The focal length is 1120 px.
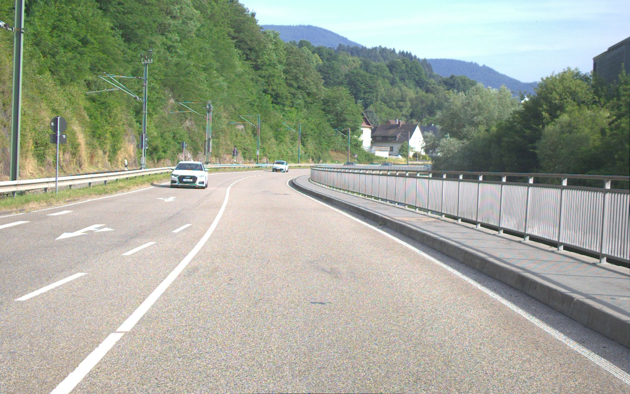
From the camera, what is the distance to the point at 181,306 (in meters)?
11.0

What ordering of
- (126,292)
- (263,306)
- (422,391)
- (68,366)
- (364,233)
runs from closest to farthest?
(422,391) → (68,366) → (263,306) → (126,292) → (364,233)

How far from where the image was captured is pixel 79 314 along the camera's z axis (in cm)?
1040

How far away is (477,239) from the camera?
1836 cm

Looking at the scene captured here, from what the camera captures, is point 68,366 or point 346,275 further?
point 346,275

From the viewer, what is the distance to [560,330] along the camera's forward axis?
9.86 m

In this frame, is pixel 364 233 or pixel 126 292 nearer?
pixel 126 292

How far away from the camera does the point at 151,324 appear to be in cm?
991

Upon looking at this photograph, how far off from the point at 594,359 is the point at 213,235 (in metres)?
12.7

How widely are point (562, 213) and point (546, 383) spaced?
10935mm

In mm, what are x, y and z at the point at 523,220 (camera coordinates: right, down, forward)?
(3920, 512, 20956)

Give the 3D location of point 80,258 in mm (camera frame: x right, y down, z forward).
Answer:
(-3291, 922, 15894)

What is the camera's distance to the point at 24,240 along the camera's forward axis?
18.8 m

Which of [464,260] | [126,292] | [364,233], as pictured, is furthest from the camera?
[364,233]

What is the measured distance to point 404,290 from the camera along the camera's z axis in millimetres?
12641

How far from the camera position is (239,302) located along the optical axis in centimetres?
1144

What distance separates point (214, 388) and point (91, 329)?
2.74m

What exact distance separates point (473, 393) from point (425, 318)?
11.1 feet

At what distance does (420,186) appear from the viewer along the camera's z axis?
114 ft

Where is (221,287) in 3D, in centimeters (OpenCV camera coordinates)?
(-103, 106, 1276)

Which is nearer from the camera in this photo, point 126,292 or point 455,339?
point 455,339

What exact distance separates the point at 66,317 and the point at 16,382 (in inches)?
115

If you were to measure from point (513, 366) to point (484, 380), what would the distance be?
0.56m
